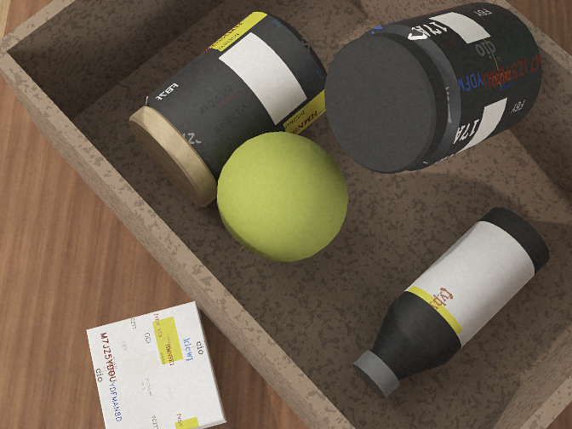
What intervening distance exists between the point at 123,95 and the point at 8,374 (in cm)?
22.1

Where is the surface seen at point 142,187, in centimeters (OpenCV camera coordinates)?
(-10.5, -2.0, 57.3)

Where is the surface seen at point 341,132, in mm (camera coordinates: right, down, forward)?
(32, -48, 456)

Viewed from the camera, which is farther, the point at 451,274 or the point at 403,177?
the point at 403,177

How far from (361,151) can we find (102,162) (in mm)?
150

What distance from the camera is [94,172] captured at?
1.509 feet

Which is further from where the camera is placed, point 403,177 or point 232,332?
point 403,177

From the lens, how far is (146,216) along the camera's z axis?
443mm

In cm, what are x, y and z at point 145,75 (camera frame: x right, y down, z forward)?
(-10.9, -10.8, 60.3)

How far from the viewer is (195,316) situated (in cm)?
51.8

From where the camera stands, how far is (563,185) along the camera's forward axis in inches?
22.36

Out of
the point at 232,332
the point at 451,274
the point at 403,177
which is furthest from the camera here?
the point at 403,177

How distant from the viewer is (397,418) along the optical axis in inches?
20.59

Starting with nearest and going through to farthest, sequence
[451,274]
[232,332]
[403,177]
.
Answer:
[232,332] < [451,274] < [403,177]

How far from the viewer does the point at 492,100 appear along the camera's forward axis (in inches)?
17.33

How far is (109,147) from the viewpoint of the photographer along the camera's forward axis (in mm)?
583

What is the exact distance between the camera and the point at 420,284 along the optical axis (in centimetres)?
51.1

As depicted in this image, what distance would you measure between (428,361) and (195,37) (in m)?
0.31

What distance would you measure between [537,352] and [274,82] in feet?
0.84

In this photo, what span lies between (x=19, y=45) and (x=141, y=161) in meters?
0.13

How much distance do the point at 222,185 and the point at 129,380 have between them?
0.14 meters

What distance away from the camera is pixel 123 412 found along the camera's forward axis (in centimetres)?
49.8
